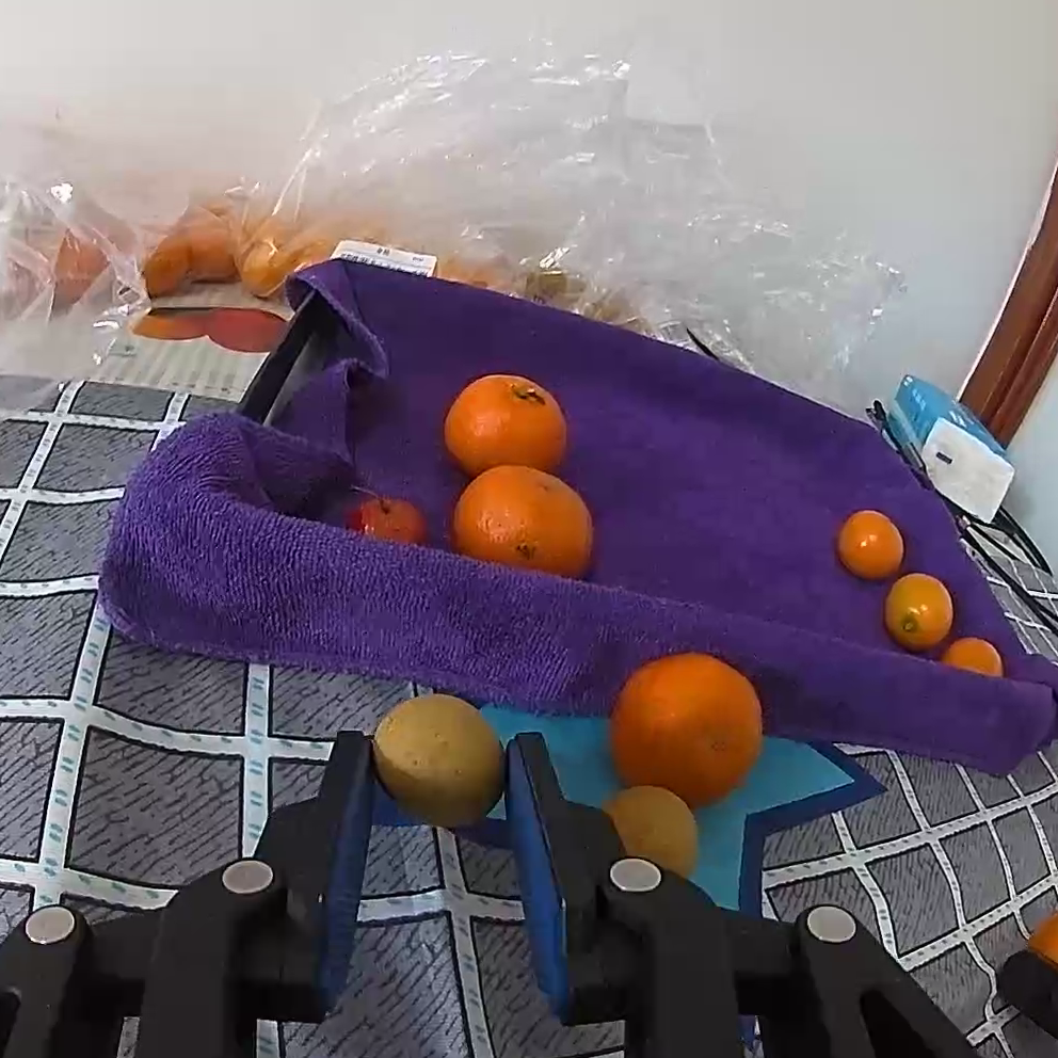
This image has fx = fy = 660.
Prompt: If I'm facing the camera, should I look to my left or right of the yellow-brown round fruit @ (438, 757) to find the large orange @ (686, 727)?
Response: Left.

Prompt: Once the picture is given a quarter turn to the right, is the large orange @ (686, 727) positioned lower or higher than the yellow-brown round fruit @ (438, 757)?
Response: Lower.

